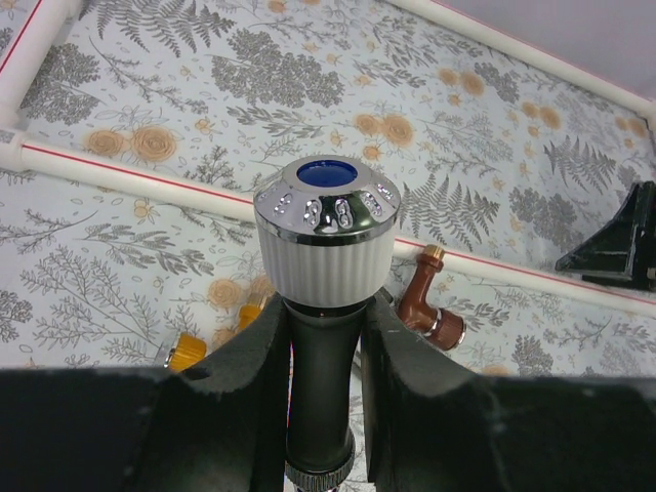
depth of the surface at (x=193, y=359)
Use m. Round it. Around 0.30 metres.
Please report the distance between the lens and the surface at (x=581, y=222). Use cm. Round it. Around 56 centimetres.
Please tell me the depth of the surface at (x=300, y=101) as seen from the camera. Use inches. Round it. Around 18 inches.
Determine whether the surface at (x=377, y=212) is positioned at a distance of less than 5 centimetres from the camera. No.
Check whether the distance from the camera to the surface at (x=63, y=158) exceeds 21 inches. No.
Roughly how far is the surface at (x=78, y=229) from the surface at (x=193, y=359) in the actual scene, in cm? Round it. Around 15 centimetres.
